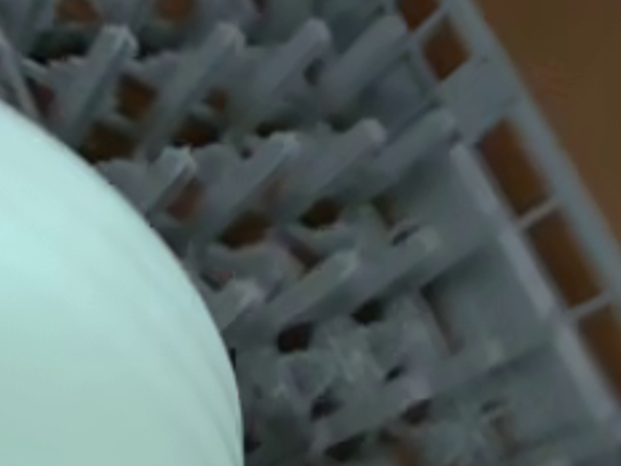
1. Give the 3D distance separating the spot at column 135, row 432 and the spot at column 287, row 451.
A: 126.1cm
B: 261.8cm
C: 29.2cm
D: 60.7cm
C
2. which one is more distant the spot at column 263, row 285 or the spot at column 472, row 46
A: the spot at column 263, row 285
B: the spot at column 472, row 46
B
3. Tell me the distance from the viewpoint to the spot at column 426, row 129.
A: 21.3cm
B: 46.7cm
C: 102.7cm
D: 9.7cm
B
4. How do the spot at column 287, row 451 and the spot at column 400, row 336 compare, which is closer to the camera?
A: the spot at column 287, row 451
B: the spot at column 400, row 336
A
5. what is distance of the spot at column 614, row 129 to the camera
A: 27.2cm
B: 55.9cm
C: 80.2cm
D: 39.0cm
B
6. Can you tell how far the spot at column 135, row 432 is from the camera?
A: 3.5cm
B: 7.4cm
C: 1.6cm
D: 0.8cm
B
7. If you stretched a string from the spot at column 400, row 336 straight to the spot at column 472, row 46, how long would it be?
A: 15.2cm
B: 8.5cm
A
